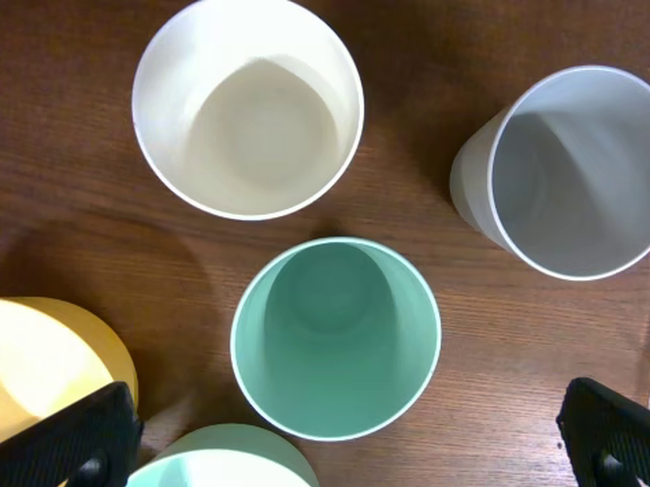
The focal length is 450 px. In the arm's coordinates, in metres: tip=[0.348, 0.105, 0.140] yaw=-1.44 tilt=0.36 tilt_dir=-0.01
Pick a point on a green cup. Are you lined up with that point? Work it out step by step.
Green cup: pixel (335, 328)
Going straight down, the gripper lands at: (337, 283)
Gap right in the picture ~ -0.001 m
Gap up in the picture ~ -0.026 m
Picture right, in the arm's axes = (cos(yaw), sin(yaw)) = (cos(-1.44), sin(-1.44)) = (0.130, -0.991)
Picture up, in the arm's axes = (-sin(yaw), cos(yaw)) = (0.991, 0.130)
Move = gap right * picture right + gap up * picture up = -0.001 * (0.130, -0.991) + (-0.026) * (0.991, 0.130) = (-0.026, -0.002) m
New position = tip + move = (0.348, 0.105) + (-0.026, -0.002) = (0.322, 0.103) m
Length of the move = sqrt((-0.026)**2 + (-0.002)**2) = 0.026 m
Lined up (within 0.02 m)? 0.026 >= 0.02, so no
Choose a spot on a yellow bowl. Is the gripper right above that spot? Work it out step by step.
Yellow bowl: pixel (17, 354)
Going straight down, the gripper lands at: (337, 283)
Gap right in the picture ~ -0.173 m
Gap up in the picture ~ -0.039 m
Picture right, in the arm's axes = (cos(yaw), sin(yaw)) = (cos(-1.44), sin(-1.44)) = (0.130, -0.991)
Picture up, in the arm's axes = (-sin(yaw), cos(yaw)) = (0.991, 0.130)
Move = gap right * picture right + gap up * picture up = -0.173 * (0.130, -0.991) + (-0.039) * (0.991, 0.130) = (-0.061, 0.166) m
New position = tip + move = (0.348, 0.105) + (-0.061, 0.166) = (0.287, 0.271) m
Length of the move = sqrt((-0.061)**2 + 0.166**2) = 0.177 m
Lined up (within 0.02 m)? 0.177 >= 0.02, so no
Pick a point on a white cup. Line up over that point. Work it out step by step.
White cup: pixel (248, 107)
Going straight down, the gripper lands at: (337, 283)
Gap right in the picture ~ -0.046 m
Gap up in the picture ~ 0.092 m
Picture right, in the arm's axes = (cos(yaw), sin(yaw)) = (cos(-1.44), sin(-1.44)) = (0.130, -0.991)
Picture up, in the arm's axes = (-sin(yaw), cos(yaw)) = (0.991, 0.130)
Move = gap right * picture right + gap up * picture up = -0.046 * (0.130, -0.991) + 0.092 * (0.991, 0.130) = (0.085, 0.058) m
New position = tip + move = (0.348, 0.105) + (0.085, 0.058) = (0.433, 0.163) m
Length of the move = sqrt(0.085**2 + 0.058**2) = 0.103 m
Lined up already (within 0.02 m)? 0.103 >= 0.02, so no
